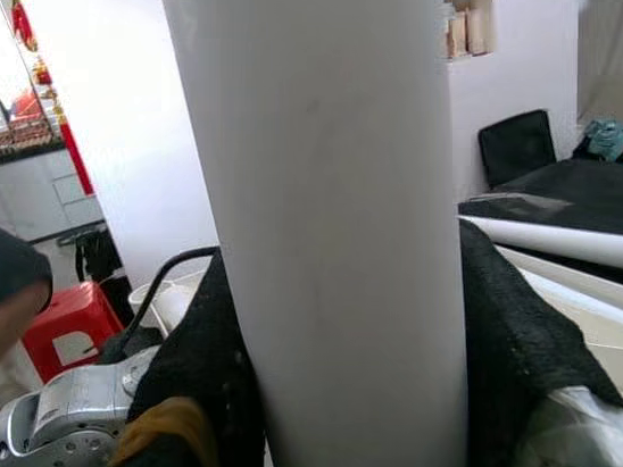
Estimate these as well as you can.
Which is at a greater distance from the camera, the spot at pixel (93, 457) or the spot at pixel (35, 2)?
spot at pixel (35, 2)
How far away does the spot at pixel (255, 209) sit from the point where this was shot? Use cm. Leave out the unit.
5.6
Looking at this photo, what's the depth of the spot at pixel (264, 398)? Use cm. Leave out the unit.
6.3
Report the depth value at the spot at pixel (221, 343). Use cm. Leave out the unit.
6.2
